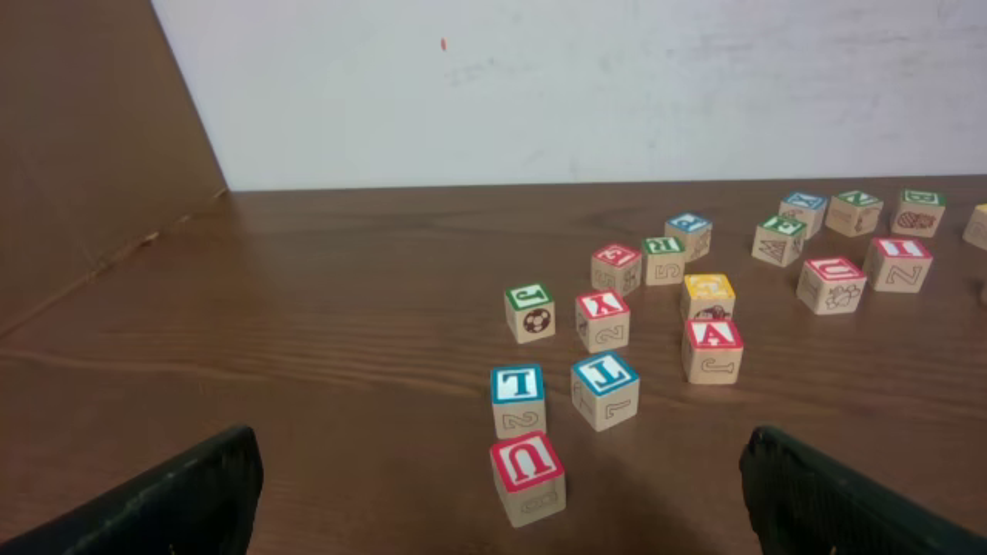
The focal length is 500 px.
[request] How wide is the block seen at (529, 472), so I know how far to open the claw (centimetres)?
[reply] 3.3 centimetres
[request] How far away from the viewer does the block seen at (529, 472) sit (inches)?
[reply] 9.6 inches
